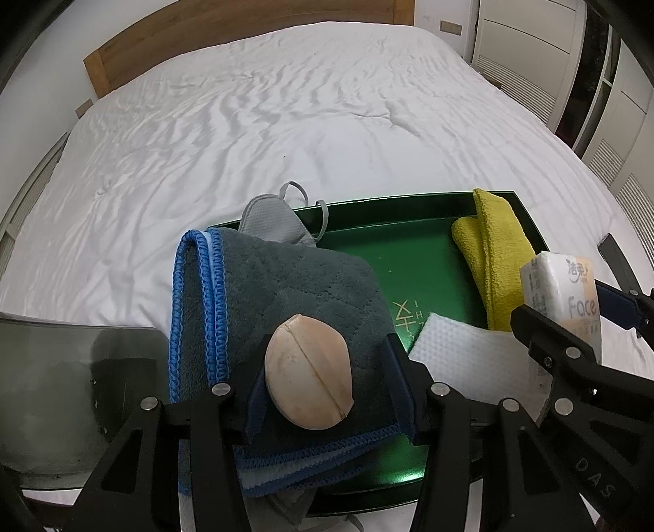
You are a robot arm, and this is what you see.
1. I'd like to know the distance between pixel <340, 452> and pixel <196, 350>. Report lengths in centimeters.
7.8 cm
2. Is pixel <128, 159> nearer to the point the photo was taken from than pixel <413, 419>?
No
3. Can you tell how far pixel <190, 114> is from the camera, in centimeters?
39.4 cm
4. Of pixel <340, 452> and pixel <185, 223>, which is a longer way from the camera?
Pixel <185, 223>
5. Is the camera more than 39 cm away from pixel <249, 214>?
No
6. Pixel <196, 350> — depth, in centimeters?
9.8 cm
